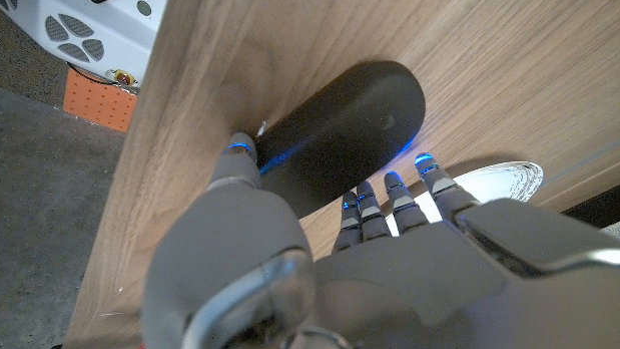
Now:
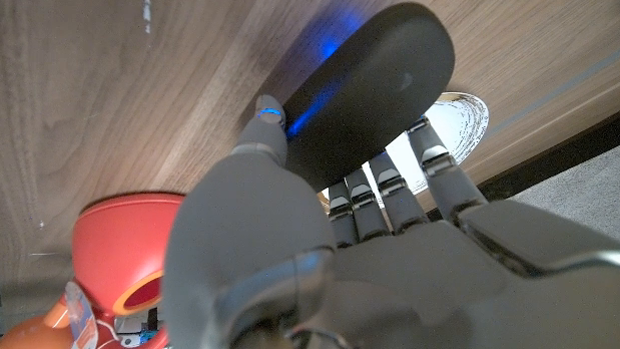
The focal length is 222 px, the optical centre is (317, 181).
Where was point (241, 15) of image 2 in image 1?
hidden
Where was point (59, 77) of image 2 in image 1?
[179, 180]
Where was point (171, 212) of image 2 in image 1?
hidden
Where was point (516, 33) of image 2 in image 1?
[571, 108]
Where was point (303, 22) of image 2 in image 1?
hidden
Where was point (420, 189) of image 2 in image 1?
hidden
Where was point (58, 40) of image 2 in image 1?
[188, 156]
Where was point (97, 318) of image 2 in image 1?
out of view
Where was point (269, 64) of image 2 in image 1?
hidden
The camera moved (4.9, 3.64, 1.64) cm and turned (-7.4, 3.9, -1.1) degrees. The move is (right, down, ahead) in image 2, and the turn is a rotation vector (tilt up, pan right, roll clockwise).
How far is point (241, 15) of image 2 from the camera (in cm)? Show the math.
In image 1: hidden, so can't triangulate
Depth ≈ 13.8 cm
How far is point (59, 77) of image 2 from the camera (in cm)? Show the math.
In image 1: (179, 180)
Lens distortion: small, but non-square pixels can throw off triangulation
Depth ≈ 14.0 cm
